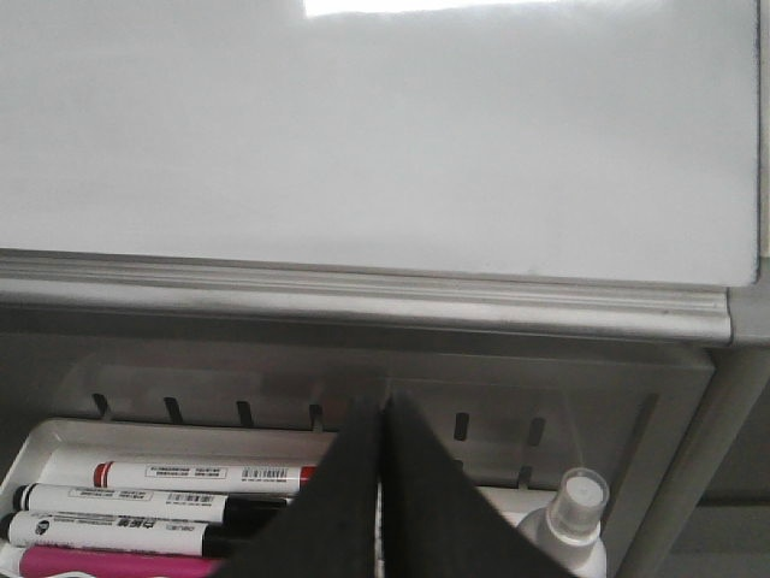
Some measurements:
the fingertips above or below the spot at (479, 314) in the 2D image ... below
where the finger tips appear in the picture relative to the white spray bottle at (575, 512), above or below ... above
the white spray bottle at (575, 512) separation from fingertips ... 0.141 m
